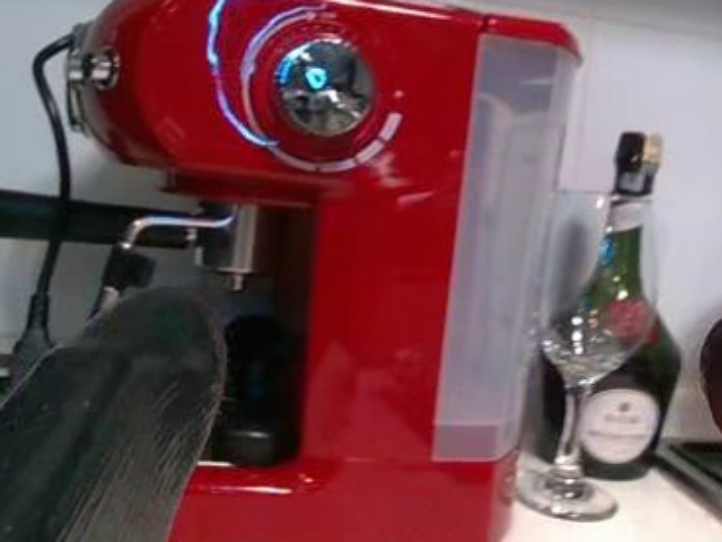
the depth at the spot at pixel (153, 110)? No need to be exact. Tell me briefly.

The camera is 351 mm from the spot at pixel (153, 110).

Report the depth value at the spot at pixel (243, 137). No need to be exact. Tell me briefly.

Roughly 358 mm.

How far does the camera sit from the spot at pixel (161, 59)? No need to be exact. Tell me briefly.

It's about 349 mm away.

